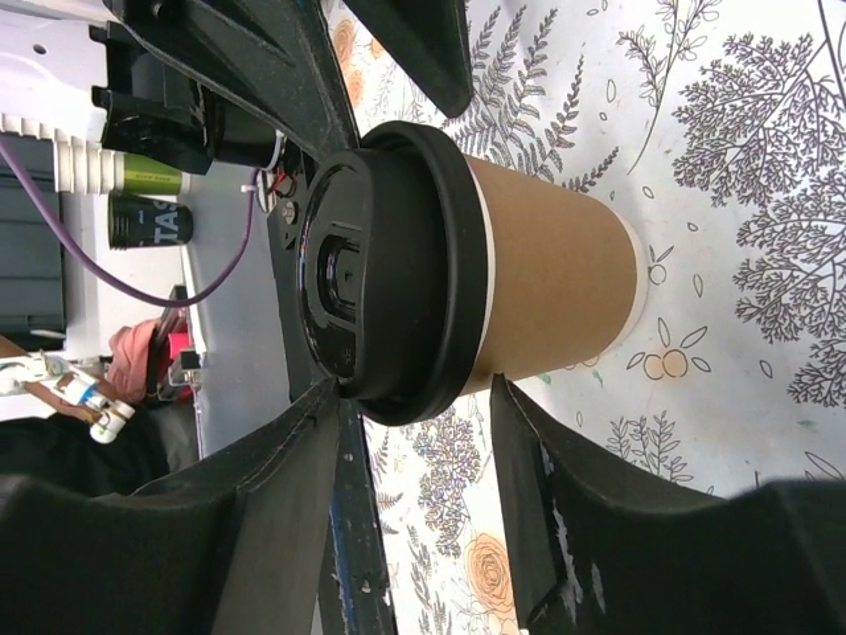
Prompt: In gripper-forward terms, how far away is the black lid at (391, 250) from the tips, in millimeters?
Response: It's 8 millimeters.

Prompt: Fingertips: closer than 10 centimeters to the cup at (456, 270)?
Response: Yes

